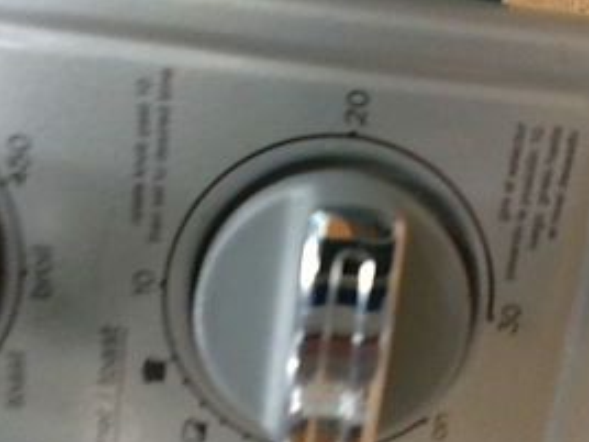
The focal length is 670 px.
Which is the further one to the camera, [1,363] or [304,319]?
[1,363]

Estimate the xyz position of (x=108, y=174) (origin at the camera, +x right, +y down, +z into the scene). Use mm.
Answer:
(-23, -6, 85)

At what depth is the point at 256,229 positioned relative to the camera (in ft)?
0.268

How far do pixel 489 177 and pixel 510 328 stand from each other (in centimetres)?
2.1

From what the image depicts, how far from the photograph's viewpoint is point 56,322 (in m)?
0.090

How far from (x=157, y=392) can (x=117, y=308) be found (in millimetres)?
13

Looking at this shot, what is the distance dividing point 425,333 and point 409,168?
0.069ft

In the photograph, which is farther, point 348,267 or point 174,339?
point 174,339

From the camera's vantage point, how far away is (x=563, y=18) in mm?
85

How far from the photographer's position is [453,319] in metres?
0.084

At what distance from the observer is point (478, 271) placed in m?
0.088

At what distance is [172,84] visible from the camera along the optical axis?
0.271ft

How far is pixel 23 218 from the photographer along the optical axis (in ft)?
0.284

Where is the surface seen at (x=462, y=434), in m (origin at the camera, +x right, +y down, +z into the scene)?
(0.024, 0.030, 0.094)

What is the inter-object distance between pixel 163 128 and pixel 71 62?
13 millimetres

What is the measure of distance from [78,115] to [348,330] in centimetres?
4.3

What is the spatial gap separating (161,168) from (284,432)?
36mm

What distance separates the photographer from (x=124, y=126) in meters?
0.084

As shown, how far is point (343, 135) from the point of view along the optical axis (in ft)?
0.276

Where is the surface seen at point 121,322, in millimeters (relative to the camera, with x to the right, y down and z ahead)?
(-23, 13, 90)

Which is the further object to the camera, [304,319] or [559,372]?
[559,372]
